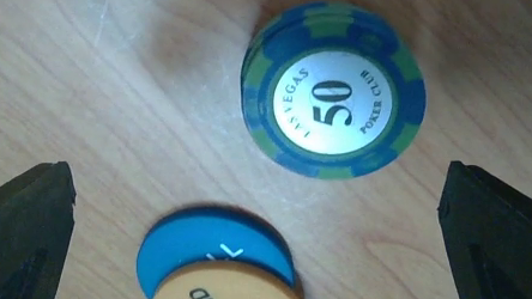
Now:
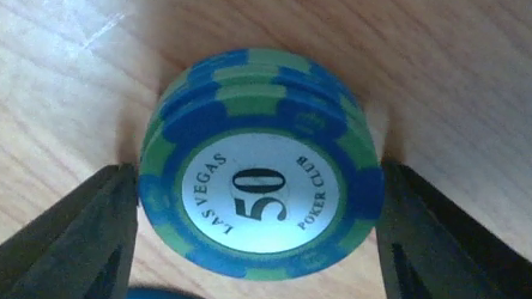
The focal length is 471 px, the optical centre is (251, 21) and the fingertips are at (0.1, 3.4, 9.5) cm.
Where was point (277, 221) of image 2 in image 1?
[344, 126]
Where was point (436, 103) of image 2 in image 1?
[464, 53]
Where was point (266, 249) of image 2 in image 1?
[335, 151]
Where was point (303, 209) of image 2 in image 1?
[364, 116]
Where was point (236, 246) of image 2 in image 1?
[312, 149]
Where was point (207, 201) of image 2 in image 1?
[292, 109]
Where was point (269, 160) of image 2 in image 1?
[340, 73]
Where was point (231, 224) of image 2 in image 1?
[309, 129]
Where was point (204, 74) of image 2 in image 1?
[293, 13]
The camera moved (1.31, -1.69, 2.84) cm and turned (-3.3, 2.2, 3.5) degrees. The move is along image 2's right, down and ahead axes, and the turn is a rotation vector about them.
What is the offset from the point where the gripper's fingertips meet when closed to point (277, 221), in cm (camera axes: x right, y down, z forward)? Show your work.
Same point in image 1: (344, 126)
Lens distortion: small
Corrected for the turn = (344, 126) rotated by (3.3, -2.2, -3.5) degrees = (330, 92)
Disparity in y = 92 - 221 = -129 px
Pixels from centre = 92 - 21 = 71 px
Depth = (focal length * move down - pixels from centre * move ahead) / disparity = (471 * (-1.69) - 71 * 2.84) / (-129) = (-795.99 - 201.64) / (-129) = -997.63 / (-129) = 7.7 cm
Right of the camera = (x - centre x) * depth / focal length = (277 - 251) * 7.7 / 471 = 0.4 cm
Down from the camera = (y - centre y) * depth / focal length = (221 - 21) * 7.7 / 471 = 3.3 cm
Offset = (right, down, depth) - fingertips = (0.4, 3.3, 7.7) - (0.1, 3.4, 9.5) = (0.3, -0.1, -1.8) cm
Between the fingers? yes
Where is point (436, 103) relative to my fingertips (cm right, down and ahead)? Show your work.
Same point in image 1: (464, 53)
Lens distortion: small
Corrected for the turn = (464, 53) rotated by (3.3, -2.2, -3.5) degrees = (443, 13)
Disparity in y = 13 - 103 = -90 px
Pixels from centre = 13 - 21 = -8 px
Depth = (focal length * move down - pixels from centre * move ahead) / disparity = (471 * (-1.69) - (-8) * 2.84) / (-90) = (-795.99 - (-22.72)) / (-90) = -773.27 / (-90) = 8.6 cm
Right of the camera = (x - centre x) * depth / focal length = (436 - 251) * 8.6 / 471 = 3.4 cm
Down from the camera = (y - centre y) * depth / focal length = (103 - 21) * 8.6 / 471 = 1.5 cm
Offset = (right, down, depth) - fingertips = (3.4, 1.5, 8.6) - (0.1, 3.4, 9.5) = (3.3, -1.9, -0.9) cm
Between the fingers? no
